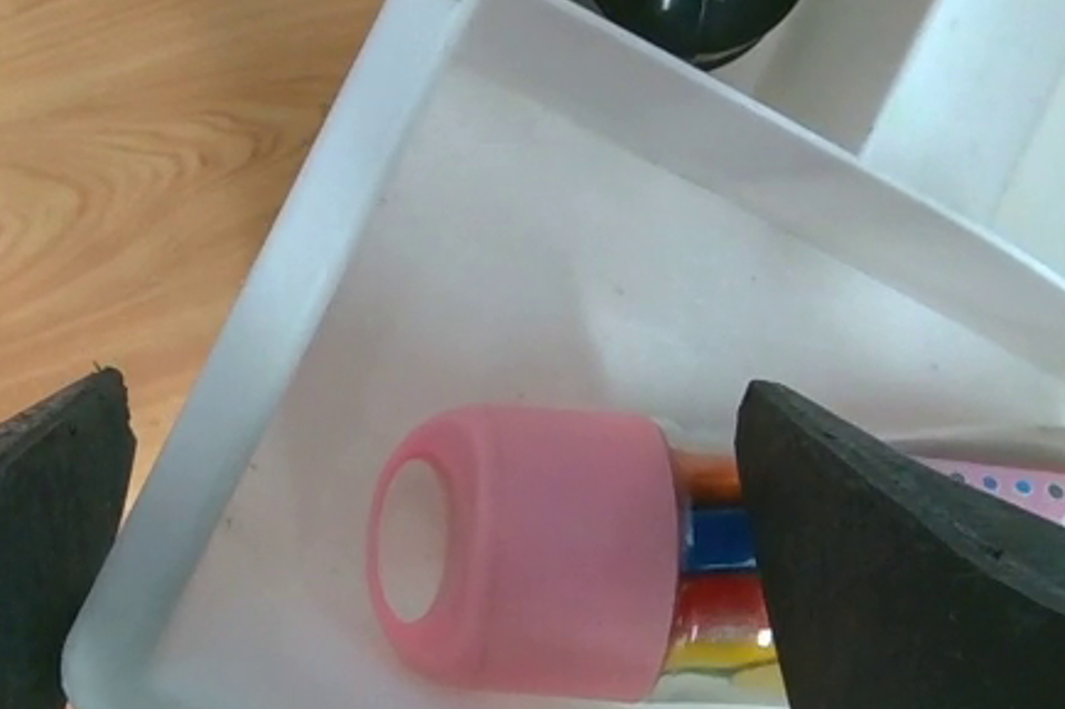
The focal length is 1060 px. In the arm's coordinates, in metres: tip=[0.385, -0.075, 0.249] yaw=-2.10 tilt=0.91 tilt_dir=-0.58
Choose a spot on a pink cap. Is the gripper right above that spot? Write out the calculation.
Pink cap: at (499, 634)
Going straight down, the gripper lands at: (389, 334)
Gap right in the picture ~ 0.010 m
Gap up in the picture ~ -0.033 m
Picture right, in the arm's axes = (cos(yaw), sin(yaw)) = (cos(-2.10), sin(-2.10)) = (-0.505, -0.863)
Picture up, in the arm's axes = (-sin(yaw), cos(yaw)) = (0.863, -0.505)
Move = gap right * picture right + gap up * picture up = 0.010 * (-0.505, -0.863) + (-0.033) * (0.863, -0.505) = (-0.034, 0.008) m
Target = tip + move = (0.385, -0.075) + (-0.034, 0.008) = (0.351, -0.067) m
Length of the move = sqrt((-0.034)**2 + 0.008**2) = 0.035 m
Lined up (within 0.02 m)? 0.035 >= 0.02, so no
